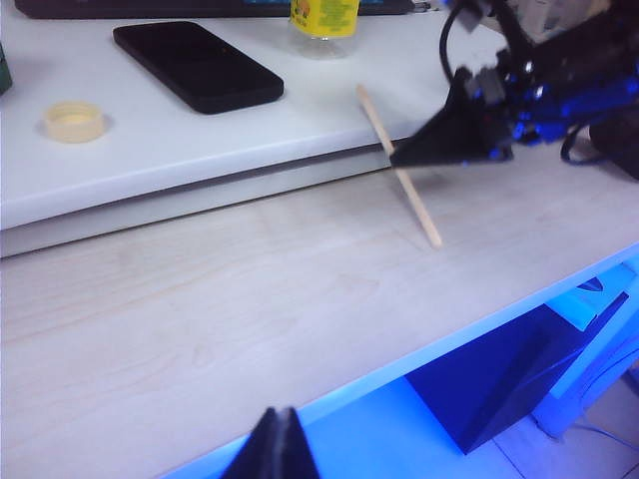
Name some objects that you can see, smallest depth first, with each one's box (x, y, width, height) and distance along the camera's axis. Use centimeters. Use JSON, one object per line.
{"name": "beige plastic cap", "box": [44, 101, 60, 42], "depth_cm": 28.7}
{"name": "black smartphone", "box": [113, 21, 171, 93], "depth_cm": 36.2}
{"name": "yellow labelled bottle", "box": [291, 0, 68, 59], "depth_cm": 41.9}

